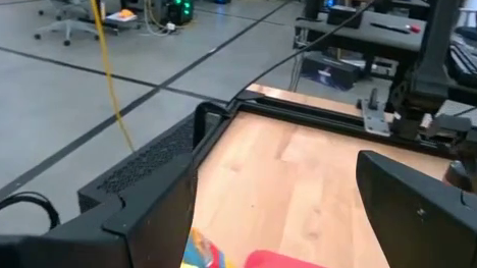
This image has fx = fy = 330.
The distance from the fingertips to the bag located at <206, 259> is 6.0 inches.
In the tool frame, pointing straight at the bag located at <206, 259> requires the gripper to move down.
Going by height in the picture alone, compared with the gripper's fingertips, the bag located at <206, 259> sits lower.
